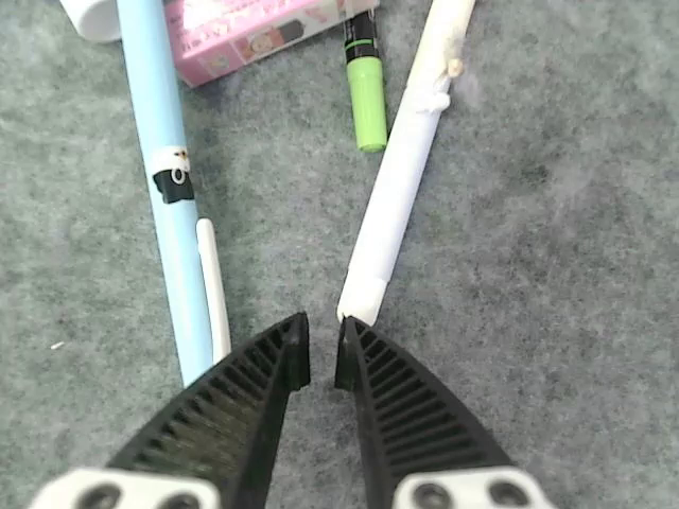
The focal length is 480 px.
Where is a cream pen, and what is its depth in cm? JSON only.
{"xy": [408, 171], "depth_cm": 13.3}
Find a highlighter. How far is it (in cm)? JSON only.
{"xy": [366, 95], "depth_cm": 13.7}
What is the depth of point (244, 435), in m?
0.085
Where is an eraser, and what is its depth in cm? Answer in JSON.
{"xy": [256, 32], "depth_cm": 12.8}
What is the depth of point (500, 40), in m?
0.150
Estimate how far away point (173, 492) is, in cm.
6.9
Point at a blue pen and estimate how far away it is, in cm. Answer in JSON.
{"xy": [171, 191], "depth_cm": 11.8}
